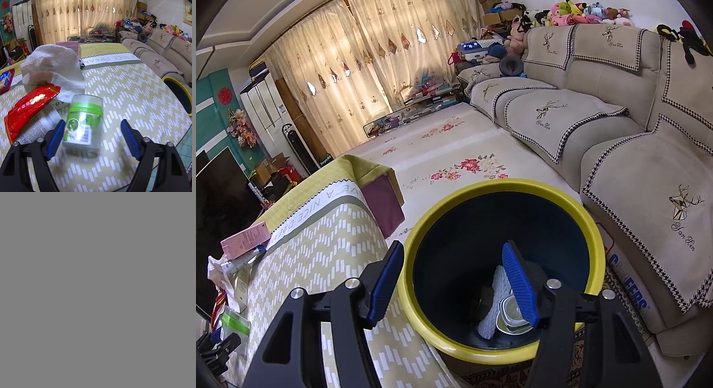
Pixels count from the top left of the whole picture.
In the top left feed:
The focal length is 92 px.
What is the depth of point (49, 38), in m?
1.998
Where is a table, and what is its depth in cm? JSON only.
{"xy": [137, 92], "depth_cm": 19.0}
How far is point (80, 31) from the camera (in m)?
2.106
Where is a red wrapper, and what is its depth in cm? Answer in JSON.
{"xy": [31, 107], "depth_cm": 9.0}
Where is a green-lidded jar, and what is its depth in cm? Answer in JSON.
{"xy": [84, 121], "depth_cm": 10.1}
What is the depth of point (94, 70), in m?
0.241
